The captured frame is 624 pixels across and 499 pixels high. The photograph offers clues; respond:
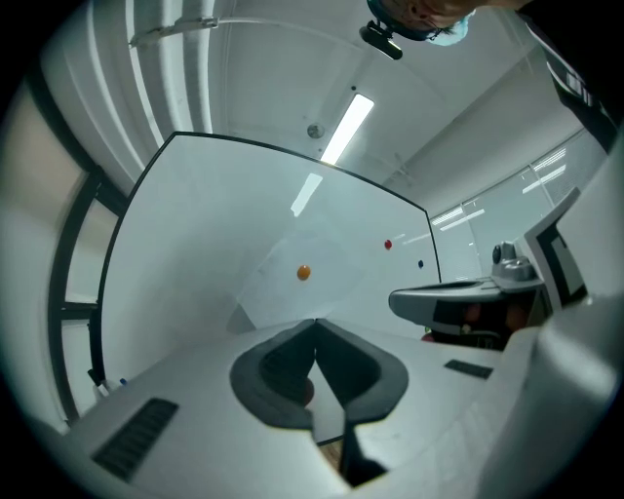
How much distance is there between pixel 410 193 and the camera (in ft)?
7.374

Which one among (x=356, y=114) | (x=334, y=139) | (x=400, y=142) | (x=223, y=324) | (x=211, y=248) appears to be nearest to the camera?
(x=223, y=324)

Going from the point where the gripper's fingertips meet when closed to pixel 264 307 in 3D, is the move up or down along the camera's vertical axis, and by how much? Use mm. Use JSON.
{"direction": "down", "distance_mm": 71}

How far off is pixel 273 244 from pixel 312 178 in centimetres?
25.9

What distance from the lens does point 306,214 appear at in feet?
1.302

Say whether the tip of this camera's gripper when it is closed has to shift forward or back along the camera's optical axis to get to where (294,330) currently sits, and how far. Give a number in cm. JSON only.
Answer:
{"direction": "back", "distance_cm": 2.3}

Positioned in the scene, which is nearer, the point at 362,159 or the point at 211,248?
the point at 211,248

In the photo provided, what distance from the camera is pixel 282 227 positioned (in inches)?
14.14

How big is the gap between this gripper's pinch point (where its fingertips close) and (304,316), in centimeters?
22.7

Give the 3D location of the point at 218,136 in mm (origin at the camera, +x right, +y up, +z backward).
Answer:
(-312, 369, -365)

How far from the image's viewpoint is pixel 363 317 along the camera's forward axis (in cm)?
36.4

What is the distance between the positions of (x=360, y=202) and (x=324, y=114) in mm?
1758

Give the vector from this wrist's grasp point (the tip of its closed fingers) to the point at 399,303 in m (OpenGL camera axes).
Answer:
(0.071, 0.002, -0.010)

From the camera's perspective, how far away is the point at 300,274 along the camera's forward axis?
33.5 cm

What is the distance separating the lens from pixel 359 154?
208.0cm

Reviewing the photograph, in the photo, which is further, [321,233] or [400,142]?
[400,142]

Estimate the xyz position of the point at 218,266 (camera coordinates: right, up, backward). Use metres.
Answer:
(-0.200, -0.038, -0.278)

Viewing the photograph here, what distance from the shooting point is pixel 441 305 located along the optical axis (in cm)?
8.6

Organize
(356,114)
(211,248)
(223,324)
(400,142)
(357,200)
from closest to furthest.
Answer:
(223,324), (211,248), (357,200), (356,114), (400,142)

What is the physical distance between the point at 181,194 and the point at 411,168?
122.18 inches

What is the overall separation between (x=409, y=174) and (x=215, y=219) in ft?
9.898

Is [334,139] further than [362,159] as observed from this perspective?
No

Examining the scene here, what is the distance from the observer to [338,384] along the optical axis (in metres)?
0.075

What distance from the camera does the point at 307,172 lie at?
17.76 inches

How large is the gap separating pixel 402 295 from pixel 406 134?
8.833 feet

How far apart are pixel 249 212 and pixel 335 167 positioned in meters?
0.371

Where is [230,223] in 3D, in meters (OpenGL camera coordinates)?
(-0.193, 0.058, -0.313)
